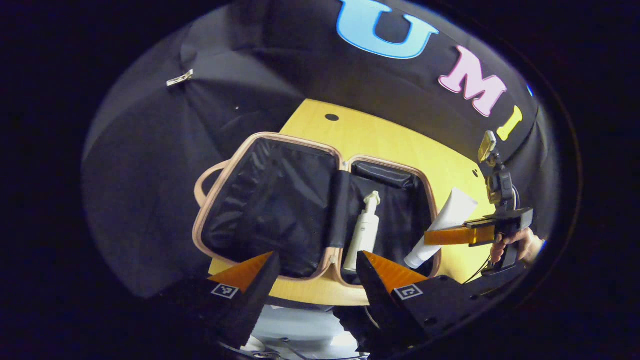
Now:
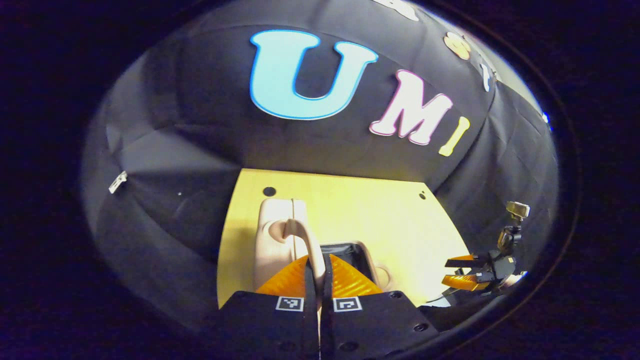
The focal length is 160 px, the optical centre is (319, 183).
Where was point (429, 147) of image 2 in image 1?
[489, 121]
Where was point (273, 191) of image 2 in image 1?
[335, 117]
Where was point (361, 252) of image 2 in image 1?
[420, 188]
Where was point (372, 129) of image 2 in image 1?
[440, 81]
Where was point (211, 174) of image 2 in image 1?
[275, 94]
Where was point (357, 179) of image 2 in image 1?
[418, 135]
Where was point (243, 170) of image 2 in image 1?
[306, 100]
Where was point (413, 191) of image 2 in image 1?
[468, 166]
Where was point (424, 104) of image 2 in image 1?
[483, 77]
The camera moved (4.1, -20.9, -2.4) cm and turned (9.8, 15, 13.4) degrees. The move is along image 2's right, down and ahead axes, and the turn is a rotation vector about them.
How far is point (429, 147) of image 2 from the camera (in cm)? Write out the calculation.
In image 1: (489, 121)
Lens distortion: too large to triangulate
Depth ≈ 63.8 cm
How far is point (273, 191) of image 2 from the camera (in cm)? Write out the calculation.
In image 1: (335, 117)
Lens distortion: too large to triangulate
Depth ≈ 65.3 cm
